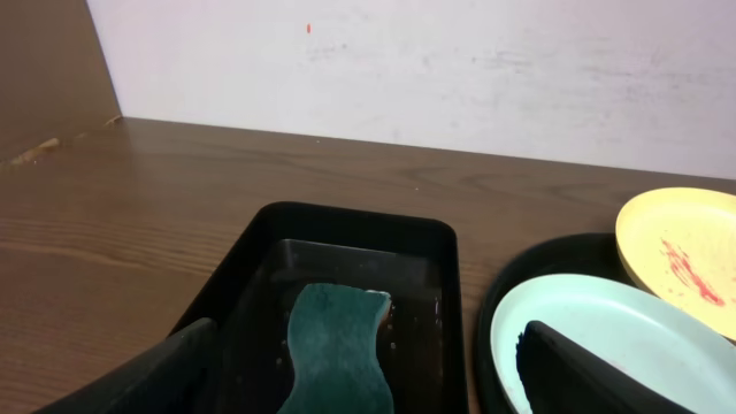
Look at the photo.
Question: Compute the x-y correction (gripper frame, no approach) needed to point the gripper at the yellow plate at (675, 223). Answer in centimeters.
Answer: right 31.1 centimeters / down 10.8 centimeters

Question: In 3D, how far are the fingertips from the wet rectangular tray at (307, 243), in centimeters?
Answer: ~29.1 centimeters

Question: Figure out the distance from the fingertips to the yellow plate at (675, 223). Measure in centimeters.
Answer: ~42.0 centimeters

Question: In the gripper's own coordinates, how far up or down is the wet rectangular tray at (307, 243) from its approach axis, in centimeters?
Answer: down 12.7 centimeters

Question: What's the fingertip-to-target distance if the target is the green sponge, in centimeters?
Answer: ~14.8 centimeters

